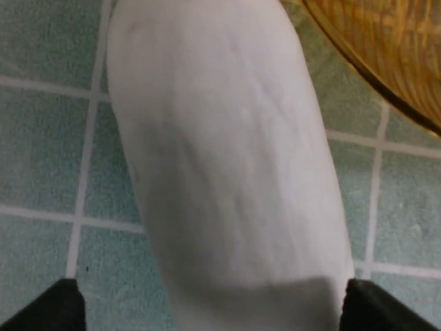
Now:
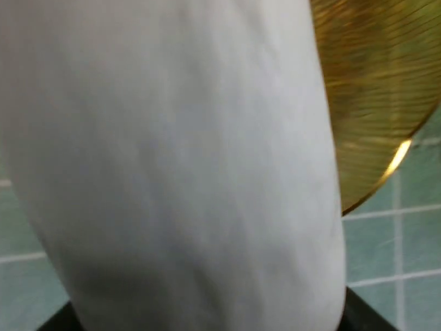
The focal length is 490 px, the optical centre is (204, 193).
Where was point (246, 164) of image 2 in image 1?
moved
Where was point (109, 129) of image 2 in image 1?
moved
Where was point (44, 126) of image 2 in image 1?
moved
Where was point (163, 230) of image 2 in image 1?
moved
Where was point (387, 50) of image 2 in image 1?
out of view
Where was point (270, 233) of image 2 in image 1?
moved
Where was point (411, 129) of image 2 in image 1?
out of view
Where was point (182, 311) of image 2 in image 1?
moved
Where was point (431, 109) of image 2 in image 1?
out of view
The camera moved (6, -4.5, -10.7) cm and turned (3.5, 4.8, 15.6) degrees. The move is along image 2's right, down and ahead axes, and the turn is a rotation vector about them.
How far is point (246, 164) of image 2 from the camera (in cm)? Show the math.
In image 1: it moved, so can't triangulate
Estimated depth ~ 6.8 cm
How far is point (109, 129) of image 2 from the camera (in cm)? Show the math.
In image 1: it moved, so can't triangulate
Estimated depth ~ 6.3 cm
